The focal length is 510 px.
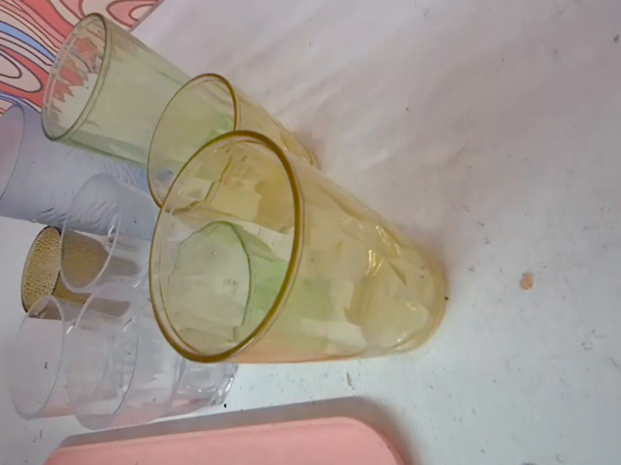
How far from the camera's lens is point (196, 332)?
205 millimetres

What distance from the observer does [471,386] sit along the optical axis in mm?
264

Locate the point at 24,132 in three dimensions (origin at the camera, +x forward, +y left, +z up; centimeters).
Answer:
(34.3, 20.6, 6.7)

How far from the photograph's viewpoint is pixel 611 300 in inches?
9.30

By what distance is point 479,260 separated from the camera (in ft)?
0.898

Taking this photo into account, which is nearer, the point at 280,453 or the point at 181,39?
the point at 280,453

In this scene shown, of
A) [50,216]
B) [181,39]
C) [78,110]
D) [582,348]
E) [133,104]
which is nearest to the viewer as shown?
[582,348]

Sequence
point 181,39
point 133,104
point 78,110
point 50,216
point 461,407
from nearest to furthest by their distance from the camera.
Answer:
point 461,407 → point 133,104 → point 78,110 → point 50,216 → point 181,39

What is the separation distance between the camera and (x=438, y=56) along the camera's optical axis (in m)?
0.315

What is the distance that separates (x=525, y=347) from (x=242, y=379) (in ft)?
0.613

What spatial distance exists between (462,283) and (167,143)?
0.649 ft

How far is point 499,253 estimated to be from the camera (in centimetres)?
26.9

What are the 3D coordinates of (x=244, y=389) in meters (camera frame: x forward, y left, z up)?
(0.354, 0.048, -0.101)

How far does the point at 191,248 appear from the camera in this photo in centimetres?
22.6

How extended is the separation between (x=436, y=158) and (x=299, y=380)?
0.152m

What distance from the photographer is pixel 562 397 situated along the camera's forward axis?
0.240 metres

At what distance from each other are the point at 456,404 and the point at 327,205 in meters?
0.137

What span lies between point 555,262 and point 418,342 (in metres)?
0.075

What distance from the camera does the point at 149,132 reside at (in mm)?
327

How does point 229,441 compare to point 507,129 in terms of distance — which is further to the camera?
point 229,441

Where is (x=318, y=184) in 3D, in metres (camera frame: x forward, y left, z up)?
(0.187, -0.001, 0.017)

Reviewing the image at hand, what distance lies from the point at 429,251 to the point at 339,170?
0.278 ft

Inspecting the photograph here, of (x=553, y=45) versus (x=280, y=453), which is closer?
(x=553, y=45)
